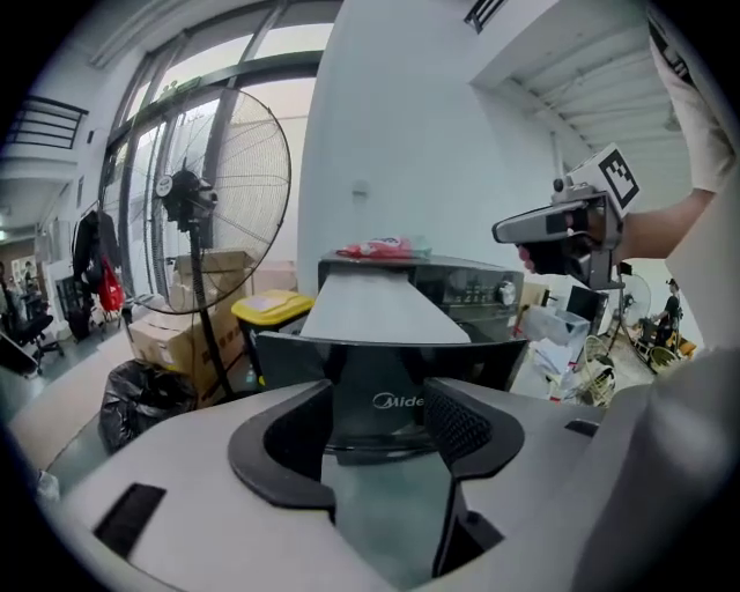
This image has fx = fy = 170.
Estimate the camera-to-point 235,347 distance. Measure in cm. 102.8 cm
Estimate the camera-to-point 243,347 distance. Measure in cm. 112.3 cm
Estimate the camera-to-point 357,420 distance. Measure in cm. 9.8 cm
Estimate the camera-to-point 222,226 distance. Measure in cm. 119.5 cm
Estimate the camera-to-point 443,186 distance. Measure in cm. 103.6 cm
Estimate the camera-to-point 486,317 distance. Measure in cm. 43.7 cm
